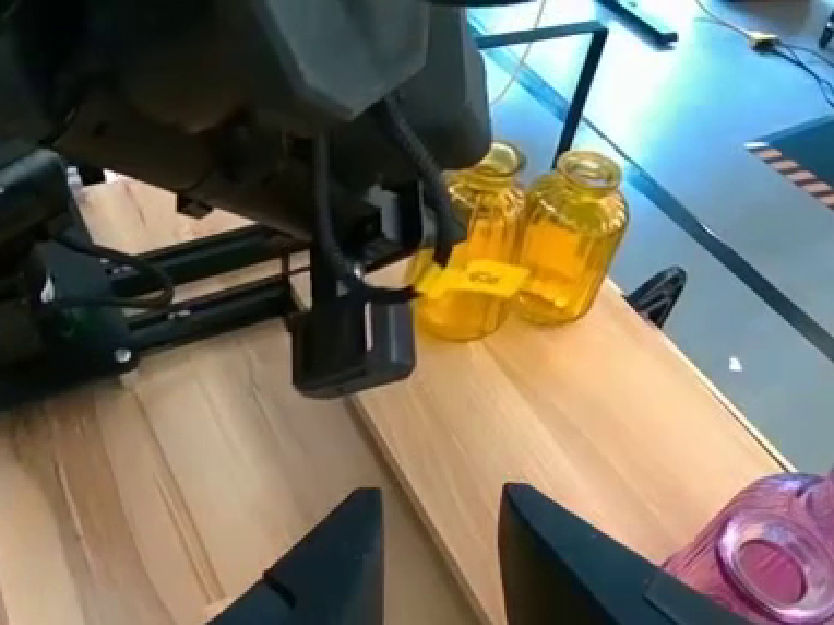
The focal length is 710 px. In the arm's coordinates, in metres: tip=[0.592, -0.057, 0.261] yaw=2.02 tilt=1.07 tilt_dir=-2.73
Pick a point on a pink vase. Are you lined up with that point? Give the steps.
Pink vase: pixel (787, 558)
Going straight down, the gripper lands: below the image
Offset right in the image ≈ 0.109 m
Offset up in the image ≈ 0.036 m
Image right, in the arm's axes = (cos(yaw), sin(yaw)) = (cos(2.02), sin(2.02)) = (-0.434, 0.901)
Image up, in the arm's axes = (-sin(yaw), cos(yaw)) = (-0.901, -0.434)
Move = offset right · image right + offset up · image up = 0.109 · (-0.434, 0.901) + 0.036 · (-0.901, -0.434) = (-0.080, 0.083) m
New position = tip + move = (0.592, -0.057) + (-0.080, 0.083) = (0.512, 0.026) m
Distance to move = √((-0.080)² + 0.083²) = 0.115 m
Lined up (within 0.02 m)? 0.115 ≥ 0.02, so no
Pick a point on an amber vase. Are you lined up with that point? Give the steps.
Amber vase: pixel (573, 210)
Going straight down, the gripper lands: below the image
Offset right in the image ≈ 0.104 m
Offset up in the image ≈ 0.271 m
Image right, in the arm's axes = (cos(yaw), sin(yaw)) = (cos(2.02), sin(2.02)) = (-0.434, 0.901)
Image up, in the arm's axes = (-sin(yaw), cos(yaw)) = (-0.901, -0.434)
Move = offset right · image right + offset up · image up = 0.104 · (-0.434, 0.901) + 0.271 · (-0.901, -0.434) = (-0.289, -0.024) m
New position = tip + move = (0.592, -0.057) + (-0.289, -0.024) = (0.303, -0.081) m
Distance to move = √((-0.289)² + (-0.024)²) = 0.290 m
Lined up (within 0.02 m)? 0.290 ≥ 0.02, so no
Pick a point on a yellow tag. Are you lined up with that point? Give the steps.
Yellow tag: pixel (485, 276)
Going straight down, the gripper lands: below the image
Offset right in the image ≈ 0.060 m
Offset up in the image ≈ 0.253 m
Image right, in the arm's axes = (cos(yaw), sin(yaw)) = (cos(2.02), sin(2.02)) = (-0.434, 0.901)
Image up, in the arm's axes = (-sin(yaw), cos(yaw)) = (-0.901, -0.434)
Move = offset right · image right + offset up · image up = 0.060 · (-0.434, 0.901) + 0.253 · (-0.901, -0.434) = (-0.254, -0.056) m
New position = tip + move = (0.592, -0.057) + (-0.254, -0.056) = (0.338, -0.113) m
Distance to move = √((-0.254)² + (-0.056)²) = 0.260 m
Lined up (within 0.02 m)? 0.260 ≥ 0.02, so no
